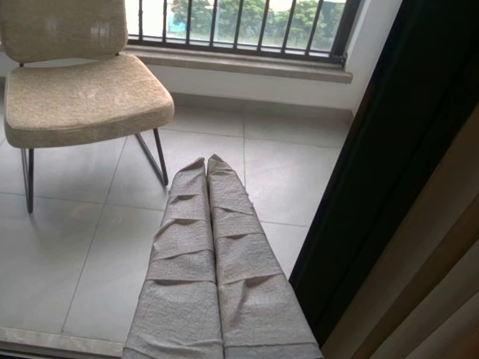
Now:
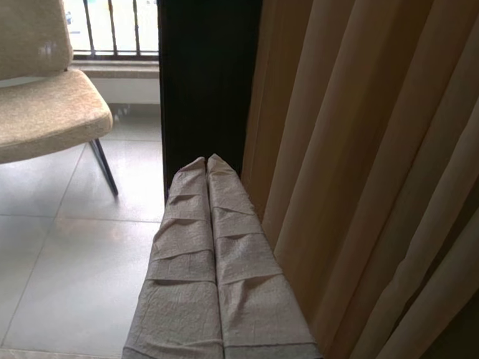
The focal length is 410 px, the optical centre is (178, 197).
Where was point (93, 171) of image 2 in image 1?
[140, 159]
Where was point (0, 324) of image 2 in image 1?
[58, 309]
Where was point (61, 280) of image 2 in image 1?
[117, 268]
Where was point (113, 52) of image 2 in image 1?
[161, 39]
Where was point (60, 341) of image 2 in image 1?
[122, 330]
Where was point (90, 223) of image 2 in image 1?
[141, 212]
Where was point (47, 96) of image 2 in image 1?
[105, 80]
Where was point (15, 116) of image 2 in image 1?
[75, 99]
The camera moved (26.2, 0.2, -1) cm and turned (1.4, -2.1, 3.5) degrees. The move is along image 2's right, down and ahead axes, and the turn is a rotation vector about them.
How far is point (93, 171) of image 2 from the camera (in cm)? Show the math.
Match in image 1: (140, 159)
Lens distortion: small
Corrected for the turn = (140, 159) rotated by (-1.4, 2.1, -3.5) degrees = (153, 171)
Parallax in x = 153 − 93 = 60 px
Pixels from centre = 153 − 178 = -25 px
Depth = (focal length × move right − pixels from centre × move ahead) / parallax = (410 × 26.2 − (-25) × (-1)) / 60 = (10742 − 25) / 60 = 10717 / 60 = 178.6 cm
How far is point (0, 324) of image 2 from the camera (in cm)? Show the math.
Match in image 1: (58, 309)
Lens distortion: small
Corrected for the turn = (58, 309) rotated by (-1.4, 2.1, -3.5) degrees = (81, 325)
Parallax in x = 81 − 0 = 81 px
Pixels from centre = 81 − 178 = -97 px
Depth = (focal length × move right − pixels from centre × move ahead) / parallax = (410 × 26.2 − (-97) × (-1)) / 81 = (10742 − 97) / 81 = 10645 / 81 = 131.4 cm
